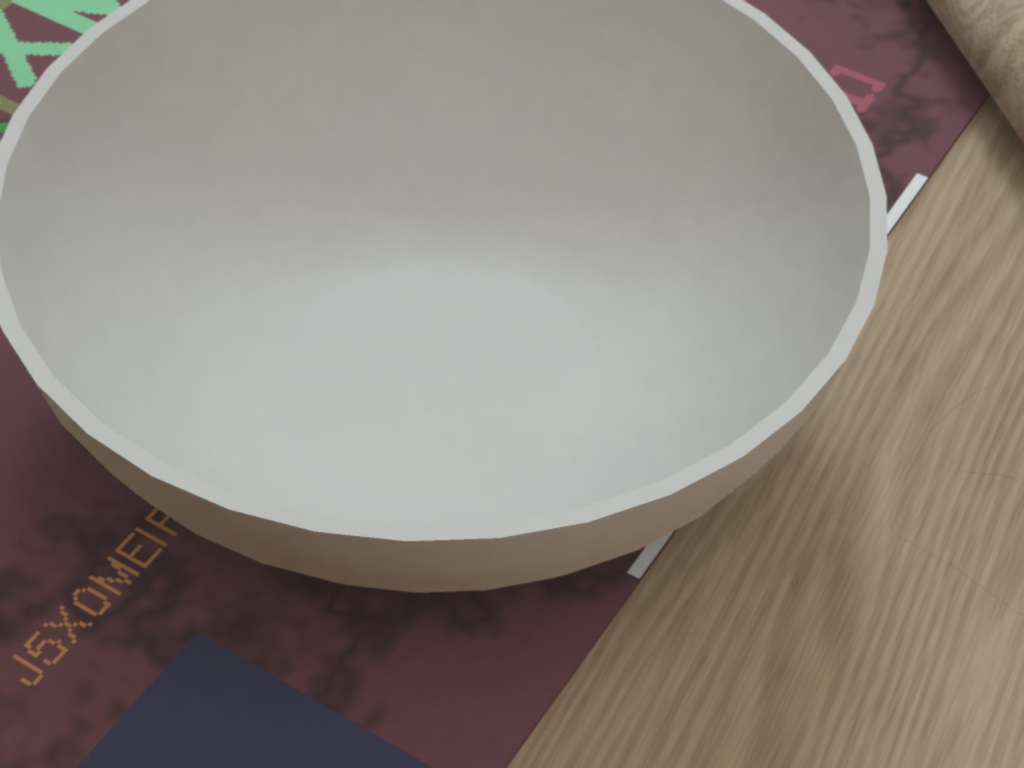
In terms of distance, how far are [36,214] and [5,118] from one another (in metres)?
0.093

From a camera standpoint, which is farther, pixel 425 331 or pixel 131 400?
pixel 425 331

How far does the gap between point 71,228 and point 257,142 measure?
0.052 m

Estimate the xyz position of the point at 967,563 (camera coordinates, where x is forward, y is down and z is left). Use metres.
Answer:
(0.356, 0.034, -0.086)

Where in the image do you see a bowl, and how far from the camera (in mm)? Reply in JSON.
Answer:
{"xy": [436, 270], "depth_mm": 397}

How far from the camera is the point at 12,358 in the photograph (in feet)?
1.260

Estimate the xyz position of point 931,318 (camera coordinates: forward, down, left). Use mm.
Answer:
(398, -14, -89)

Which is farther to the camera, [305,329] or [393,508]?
[305,329]

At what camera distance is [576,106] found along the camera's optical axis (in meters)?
0.401

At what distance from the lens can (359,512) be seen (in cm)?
35.3

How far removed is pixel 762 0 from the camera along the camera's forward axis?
18.39 inches

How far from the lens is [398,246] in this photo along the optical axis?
40.0cm

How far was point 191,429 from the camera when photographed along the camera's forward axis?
357 millimetres

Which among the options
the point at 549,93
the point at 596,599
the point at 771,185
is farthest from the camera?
the point at 549,93

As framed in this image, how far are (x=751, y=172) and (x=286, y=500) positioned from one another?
114 mm

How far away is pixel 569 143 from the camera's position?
40.2 cm

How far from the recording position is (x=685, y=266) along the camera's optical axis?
15.18 inches

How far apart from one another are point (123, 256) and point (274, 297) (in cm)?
3.4
